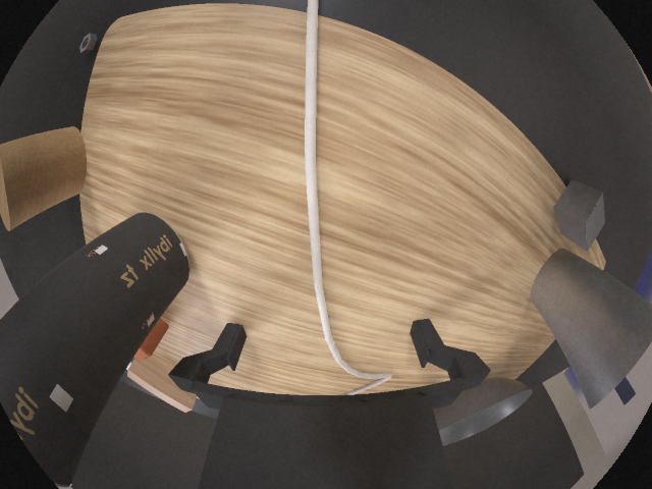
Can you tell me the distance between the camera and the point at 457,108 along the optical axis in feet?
0.251

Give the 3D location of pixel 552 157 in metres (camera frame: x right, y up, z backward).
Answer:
(0.139, 0.054, -0.080)

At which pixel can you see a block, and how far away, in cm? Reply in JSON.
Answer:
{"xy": [572, 214], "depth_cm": 7.8}

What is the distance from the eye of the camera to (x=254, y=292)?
121 mm

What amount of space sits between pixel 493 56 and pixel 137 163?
194 millimetres

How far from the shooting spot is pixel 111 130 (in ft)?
0.247

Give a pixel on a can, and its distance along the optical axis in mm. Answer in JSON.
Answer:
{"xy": [114, 327], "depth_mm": 51}

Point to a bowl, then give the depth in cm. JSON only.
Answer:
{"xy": [477, 403], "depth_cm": 13.3}

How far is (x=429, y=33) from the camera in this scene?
0.199 feet

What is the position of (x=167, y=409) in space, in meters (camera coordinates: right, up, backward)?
(-0.461, -0.479, -0.414)

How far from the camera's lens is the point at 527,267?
0.376 feet

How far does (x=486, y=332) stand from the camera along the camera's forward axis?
14.2 cm

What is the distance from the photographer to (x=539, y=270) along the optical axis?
11.6 centimetres

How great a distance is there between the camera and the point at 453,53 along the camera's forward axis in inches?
2.52
